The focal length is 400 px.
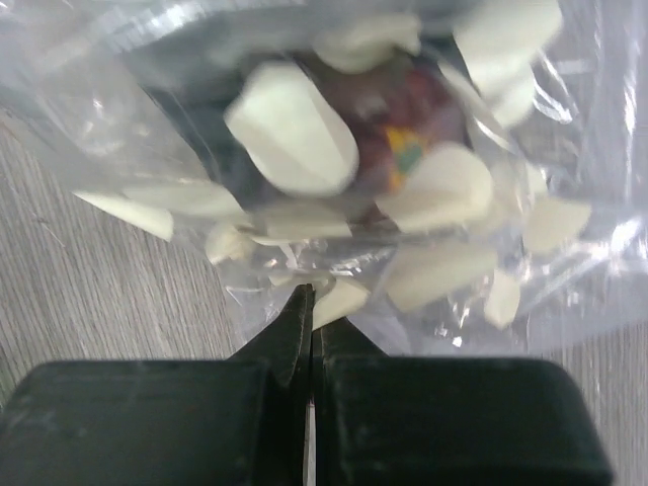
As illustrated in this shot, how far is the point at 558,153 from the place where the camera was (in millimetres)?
166

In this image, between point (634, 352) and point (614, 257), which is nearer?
point (614, 257)

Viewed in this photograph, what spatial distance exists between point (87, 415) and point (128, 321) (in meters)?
0.173

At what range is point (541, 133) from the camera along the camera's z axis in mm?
166

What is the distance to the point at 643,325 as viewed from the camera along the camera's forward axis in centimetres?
21.4

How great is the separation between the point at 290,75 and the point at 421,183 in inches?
1.52

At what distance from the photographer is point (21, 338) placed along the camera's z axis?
0.185m

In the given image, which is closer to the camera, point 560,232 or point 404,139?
point 404,139

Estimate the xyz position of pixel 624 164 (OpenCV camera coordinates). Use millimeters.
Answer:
(131, -36, 169)

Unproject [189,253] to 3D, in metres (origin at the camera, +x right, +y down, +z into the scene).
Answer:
(-0.060, 0.003, 0.185)

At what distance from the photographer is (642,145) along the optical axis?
168 mm

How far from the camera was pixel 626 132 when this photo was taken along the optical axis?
16.7 centimetres

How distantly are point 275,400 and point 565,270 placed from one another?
166 millimetres

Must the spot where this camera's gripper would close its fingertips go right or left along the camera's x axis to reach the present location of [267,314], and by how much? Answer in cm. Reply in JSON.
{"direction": "left", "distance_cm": 2.2}

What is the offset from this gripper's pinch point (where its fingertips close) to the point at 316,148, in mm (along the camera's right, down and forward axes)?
(2, -37, -74)

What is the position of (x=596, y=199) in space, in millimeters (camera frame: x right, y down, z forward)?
(118, -20, 167)

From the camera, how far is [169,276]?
0.186 metres

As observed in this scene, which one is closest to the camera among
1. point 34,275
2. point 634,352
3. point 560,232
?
point 560,232

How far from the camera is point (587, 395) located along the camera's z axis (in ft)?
0.721

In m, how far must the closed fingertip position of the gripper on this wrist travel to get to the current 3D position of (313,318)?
0.040

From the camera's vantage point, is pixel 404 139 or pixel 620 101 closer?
pixel 404 139

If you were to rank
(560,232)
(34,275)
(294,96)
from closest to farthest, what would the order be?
(294,96)
(560,232)
(34,275)

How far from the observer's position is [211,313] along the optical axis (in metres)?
0.191

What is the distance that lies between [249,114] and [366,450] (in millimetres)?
62

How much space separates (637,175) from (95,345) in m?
0.257

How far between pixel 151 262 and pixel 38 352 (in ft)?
0.230

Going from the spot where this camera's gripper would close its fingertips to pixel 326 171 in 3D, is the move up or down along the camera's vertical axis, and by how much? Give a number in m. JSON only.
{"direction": "up", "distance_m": 0.032}
